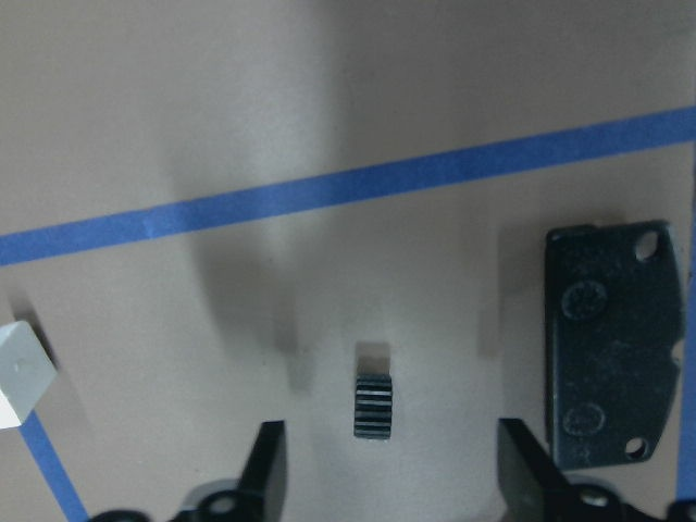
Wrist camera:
Measured from the camera, pixel (x=8, y=131) is 5.8 inches away.
Measured from the camera, pixel (x=444, y=326) is 6.7 inches away.
Pixel (x=580, y=336) is at a depth of 6.2 inches.
The camera is separated from pixel (x=618, y=463) by 6.9 inches.
